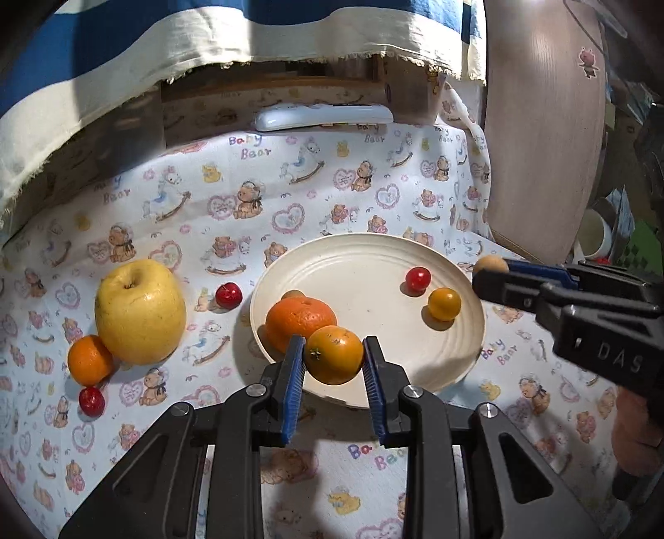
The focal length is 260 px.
Q1. Can you tell how far the yellow apple is from the camera (inches)? Leave out the unit.
A1. 5.7

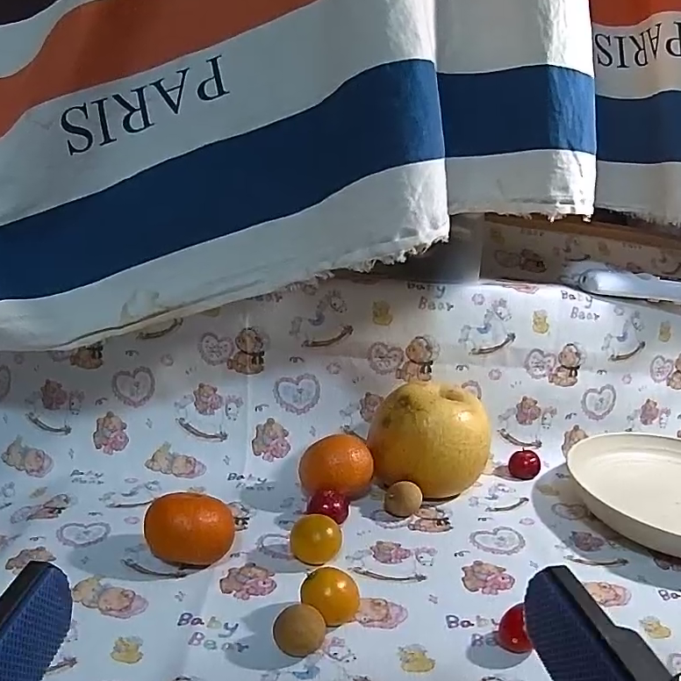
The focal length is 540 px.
Q2. Can you tell how far the large yellow round pear is from the camera (inches)? Leave out the unit.
A2. 13.5

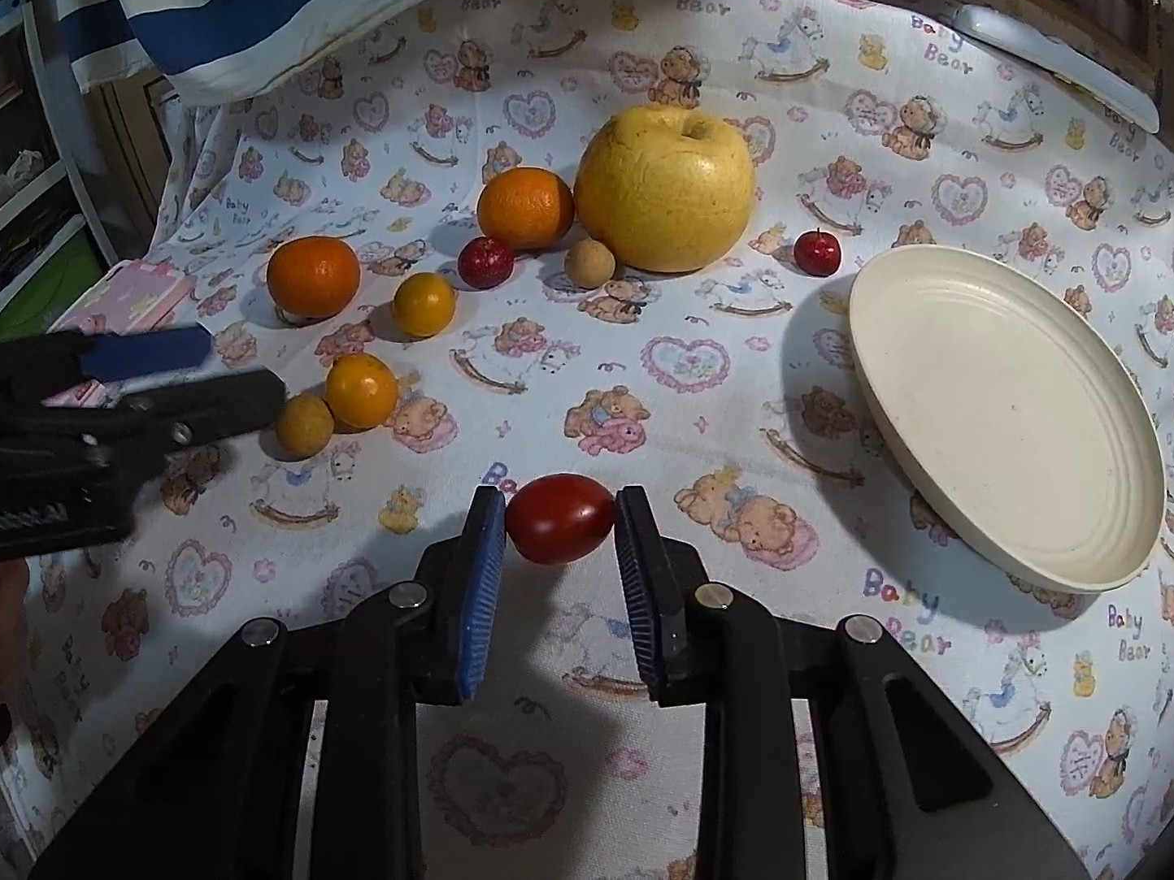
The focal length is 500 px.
Q3. Can you tell how far the small yellow-orange fruit is from the camera (inches)? Leave out the unit.
A3. 8.3

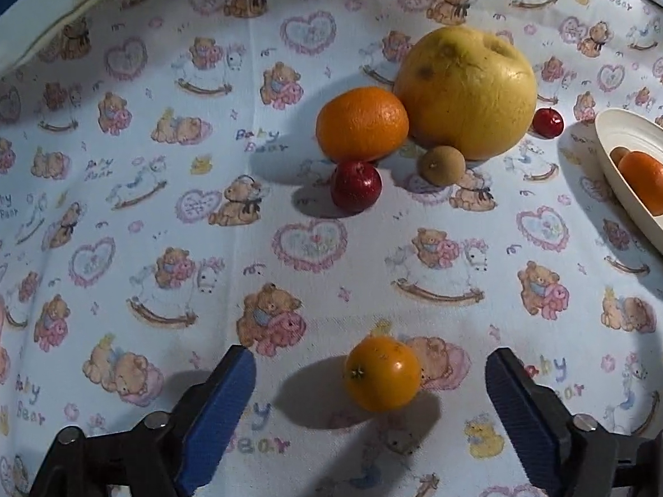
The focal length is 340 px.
Q4. Can you tell how far the bear-print cloth is from the camera (inches)? Leave out the unit.
A4. 6.1

